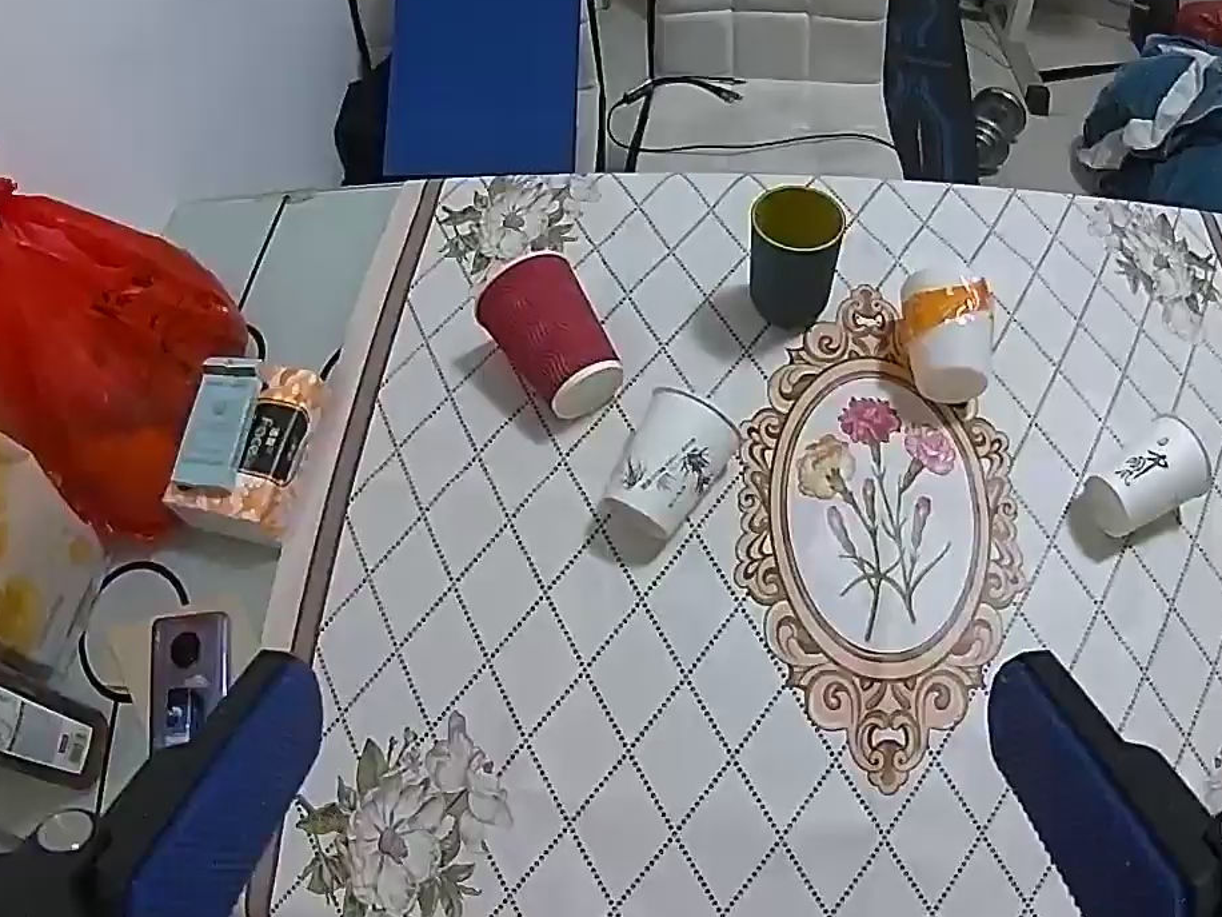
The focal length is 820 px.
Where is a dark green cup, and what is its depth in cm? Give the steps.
Pixel: (795, 252)
Endpoints: (748, 256), (838, 259)
Apparent span = sqrt((838 - 748)^2 + (259 - 256)^2) = 90 px
Actual span: about 6.9 cm
Distance from the camera = focal length * actual span / apparent span = 820 * 6.9 / 90 = 62.9 cm
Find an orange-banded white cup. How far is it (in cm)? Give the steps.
Pixel: (949, 333)
Endpoints: (937, 404), (950, 279)
Apparent span = sqrt((950 - 937)^2 + (404 - 279)^2) = 126 px
Actual span: about 9.9 cm
Distance from the camera = focal length * actual span / apparent span = 820 * 9.9 / 126 = 64.4 cm
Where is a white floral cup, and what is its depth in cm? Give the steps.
Pixel: (669, 466)
Endpoints: (639, 529), (704, 400)
Apparent span = sqrt((704 - 639)^2 + (529 - 400)^2) = 144 px
Actual span: about 9.9 cm
Distance from the camera = focal length * actual span / apparent span = 820 * 9.9 / 144 = 56.4 cm
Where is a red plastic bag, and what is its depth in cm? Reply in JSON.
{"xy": [79, 339], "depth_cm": 52.5}
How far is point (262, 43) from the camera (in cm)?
97.1
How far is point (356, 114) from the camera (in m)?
1.244
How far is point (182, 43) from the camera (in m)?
0.787
